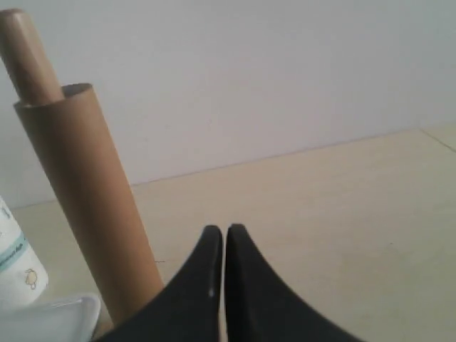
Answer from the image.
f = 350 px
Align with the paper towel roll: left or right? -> left
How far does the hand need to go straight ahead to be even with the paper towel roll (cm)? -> 25.8 centimeters
